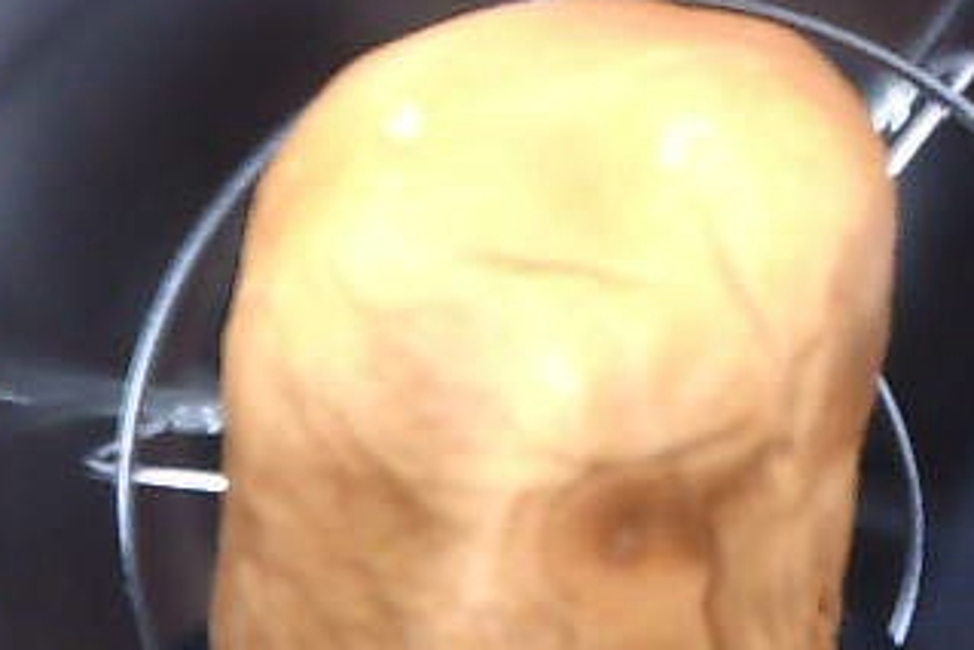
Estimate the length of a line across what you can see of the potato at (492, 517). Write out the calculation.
Actual size ≈ 3.9 cm
Edge pixels: (225, 505), (850, 535)
Apparent size = √((850 − 225)² + (535 − 505)²) = 626 px
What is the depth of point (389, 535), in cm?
7.8
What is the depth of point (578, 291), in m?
0.078
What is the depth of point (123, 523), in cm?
13.2
